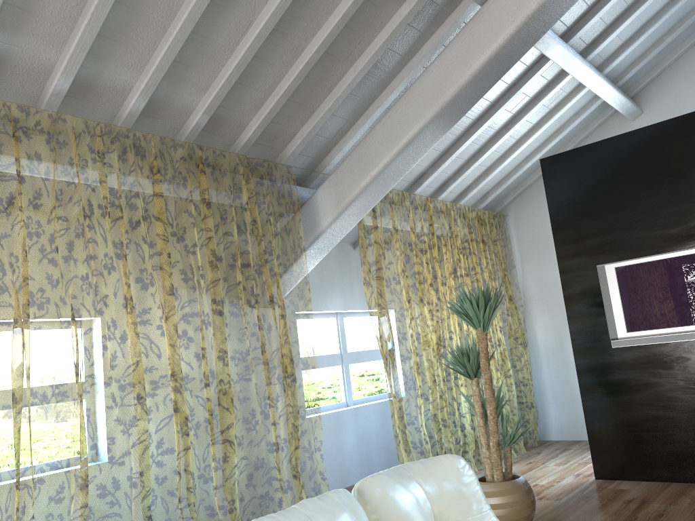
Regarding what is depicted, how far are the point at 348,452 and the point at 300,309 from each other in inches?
172

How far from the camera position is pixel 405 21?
381 centimetres

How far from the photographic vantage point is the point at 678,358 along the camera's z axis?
14.2ft

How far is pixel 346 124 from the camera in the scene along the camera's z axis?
452cm

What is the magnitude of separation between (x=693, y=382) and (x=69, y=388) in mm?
7103

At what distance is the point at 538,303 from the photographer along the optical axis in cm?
675

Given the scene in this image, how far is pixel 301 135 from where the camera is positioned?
14.2ft

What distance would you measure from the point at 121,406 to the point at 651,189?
674 centimetres

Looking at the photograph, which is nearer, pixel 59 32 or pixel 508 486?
pixel 59 32

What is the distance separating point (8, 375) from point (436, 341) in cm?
1102

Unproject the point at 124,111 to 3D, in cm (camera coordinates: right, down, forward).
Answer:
(-127, -85, 342)

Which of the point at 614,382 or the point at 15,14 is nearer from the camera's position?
the point at 15,14

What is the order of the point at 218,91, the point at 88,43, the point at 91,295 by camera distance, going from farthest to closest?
the point at 91,295 > the point at 218,91 > the point at 88,43

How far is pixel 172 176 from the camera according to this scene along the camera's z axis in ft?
29.0

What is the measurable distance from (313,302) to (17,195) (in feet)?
16.5

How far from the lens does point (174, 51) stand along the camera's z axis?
10.6ft

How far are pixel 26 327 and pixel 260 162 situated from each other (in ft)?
18.3

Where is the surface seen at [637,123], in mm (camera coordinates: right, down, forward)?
(2969, -1400, 6160)

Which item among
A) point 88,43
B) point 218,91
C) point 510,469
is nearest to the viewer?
point 88,43

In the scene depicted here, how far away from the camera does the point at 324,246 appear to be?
468 centimetres

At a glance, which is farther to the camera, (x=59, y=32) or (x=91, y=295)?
(x=91, y=295)

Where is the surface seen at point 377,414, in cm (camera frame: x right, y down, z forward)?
(30, 152, 597)

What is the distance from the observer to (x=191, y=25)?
3135 mm
